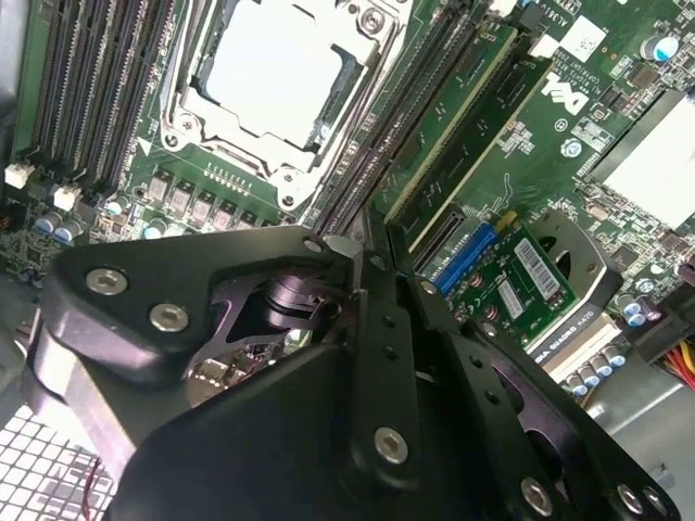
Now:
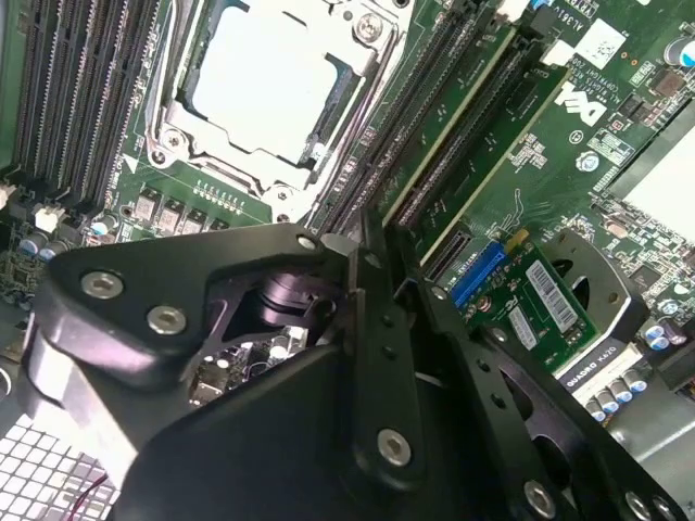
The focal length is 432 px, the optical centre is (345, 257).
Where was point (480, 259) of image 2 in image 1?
[472, 240]
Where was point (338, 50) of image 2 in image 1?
[343, 41]
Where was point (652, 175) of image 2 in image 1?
[628, 160]
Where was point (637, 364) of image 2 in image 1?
[617, 339]
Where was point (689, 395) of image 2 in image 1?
[663, 367]
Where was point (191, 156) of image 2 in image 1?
[203, 140]
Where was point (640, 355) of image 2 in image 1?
[618, 330]
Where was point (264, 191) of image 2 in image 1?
[271, 173]
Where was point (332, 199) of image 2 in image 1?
[335, 181]
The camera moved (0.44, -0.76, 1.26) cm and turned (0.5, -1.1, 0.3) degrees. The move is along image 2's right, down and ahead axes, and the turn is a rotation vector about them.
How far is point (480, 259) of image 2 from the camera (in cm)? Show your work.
In image 1: (472, 240)
Lens distortion: small
Without the rotation = (472, 240) rotated by (-0.5, 1.1, -0.3) degrees = (481, 243)
Parallax in y = 243 - 259 = -16 px
Pixels from centre = 243 - 257 = -14 px
Depth = (focal length * move down - pixels from centre * move ahead) / parallax = (432 * (-0.76) - (-14) * 1.26) / (-16) = (-328.32 - (-17.64)) / (-16) = -310.68 / (-16) = 19.4 cm
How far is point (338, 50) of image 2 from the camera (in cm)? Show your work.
In image 1: (343, 41)
Lens distortion: small
Without the rotation = (343, 41) rotated by (-0.5, 1.1, -0.3) degrees = (350, 46)
Parallax in x = 350 - 338 = 12 px
Pixels from centre = 350 - 345 = 5 px
Depth = (focal length * move right - pixels from centre * move ahead) / parallax = (432 * 0.44 - 5 * 1.26) / 12 = (190.08 - 6.3) / 12 = 183.78 / 12 = 15.3 cm
